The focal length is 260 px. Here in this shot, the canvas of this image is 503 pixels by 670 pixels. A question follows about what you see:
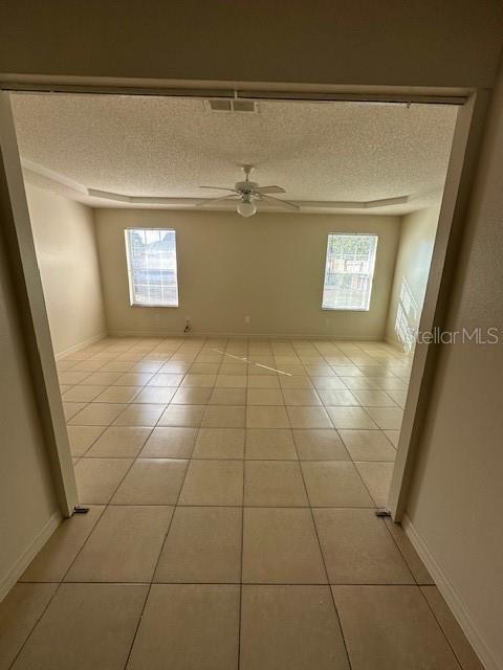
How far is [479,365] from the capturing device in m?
0.98

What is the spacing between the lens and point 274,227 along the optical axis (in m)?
4.98

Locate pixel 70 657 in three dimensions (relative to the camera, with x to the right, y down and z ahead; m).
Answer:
(-0.64, 1.14, 0.92)

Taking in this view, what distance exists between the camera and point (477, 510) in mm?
970

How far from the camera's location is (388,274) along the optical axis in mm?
5195

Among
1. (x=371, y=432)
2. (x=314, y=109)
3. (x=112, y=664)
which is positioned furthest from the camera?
(x=371, y=432)

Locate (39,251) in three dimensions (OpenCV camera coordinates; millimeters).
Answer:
(-2911, -1143, 3578)

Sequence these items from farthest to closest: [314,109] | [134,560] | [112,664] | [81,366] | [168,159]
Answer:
[81,366] > [168,159] > [314,109] > [134,560] > [112,664]

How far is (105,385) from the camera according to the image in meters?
3.15

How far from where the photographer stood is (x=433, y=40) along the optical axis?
0.94m

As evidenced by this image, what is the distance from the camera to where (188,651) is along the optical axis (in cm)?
94

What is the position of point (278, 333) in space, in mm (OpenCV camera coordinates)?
(558, -33, 5449)

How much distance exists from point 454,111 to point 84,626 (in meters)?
3.46

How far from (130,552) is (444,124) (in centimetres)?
338

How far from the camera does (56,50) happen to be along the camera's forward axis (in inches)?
37.4

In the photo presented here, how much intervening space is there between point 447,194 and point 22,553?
2454mm

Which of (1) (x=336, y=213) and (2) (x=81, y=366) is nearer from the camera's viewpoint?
(2) (x=81, y=366)

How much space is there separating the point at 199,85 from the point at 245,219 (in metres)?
4.12

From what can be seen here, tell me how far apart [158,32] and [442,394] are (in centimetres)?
182

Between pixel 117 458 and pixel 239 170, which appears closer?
pixel 117 458

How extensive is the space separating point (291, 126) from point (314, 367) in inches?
113

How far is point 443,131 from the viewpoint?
2.04 m

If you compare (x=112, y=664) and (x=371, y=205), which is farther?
(x=371, y=205)
